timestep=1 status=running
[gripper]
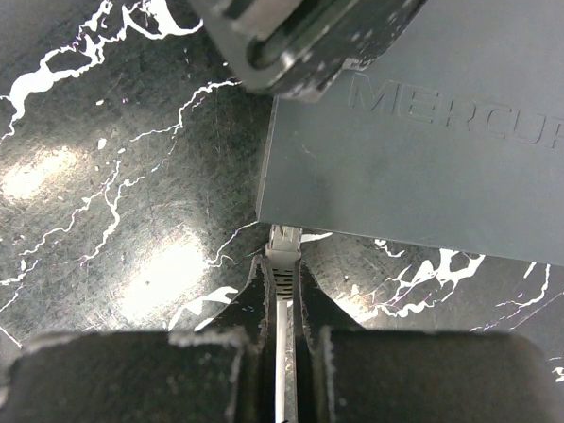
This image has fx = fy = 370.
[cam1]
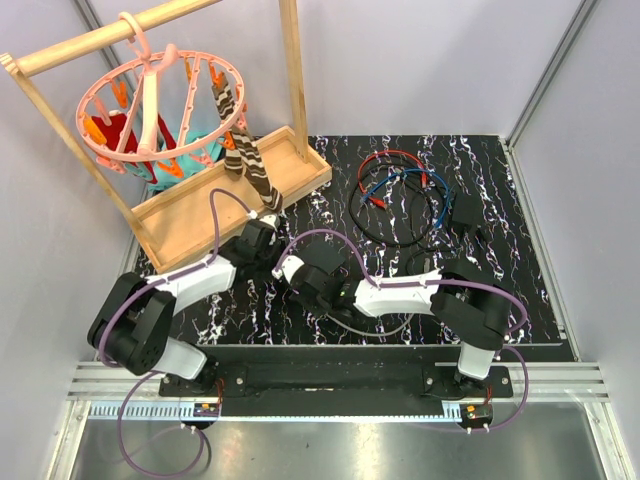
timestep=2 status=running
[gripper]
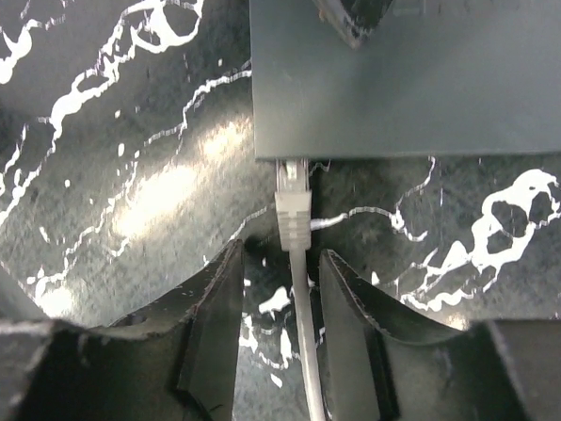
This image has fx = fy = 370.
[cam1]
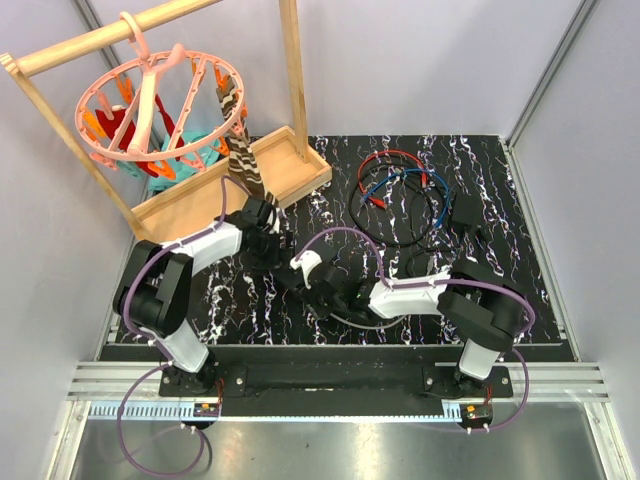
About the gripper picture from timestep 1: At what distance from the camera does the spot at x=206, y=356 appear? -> About 1.6 inches from the camera.
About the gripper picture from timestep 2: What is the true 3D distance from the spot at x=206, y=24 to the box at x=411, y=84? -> They're about 3.4 inches apart.
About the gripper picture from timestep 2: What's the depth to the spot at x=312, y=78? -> The depth is 4.8 inches.
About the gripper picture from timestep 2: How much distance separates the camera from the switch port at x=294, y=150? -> Approximately 4.9 inches.
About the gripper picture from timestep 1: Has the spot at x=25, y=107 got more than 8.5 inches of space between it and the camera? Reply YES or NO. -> NO
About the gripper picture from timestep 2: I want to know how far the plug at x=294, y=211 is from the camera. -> Approximately 5.6 inches.
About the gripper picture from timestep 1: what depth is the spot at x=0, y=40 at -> The spot at x=0, y=40 sits about 5.3 inches away.
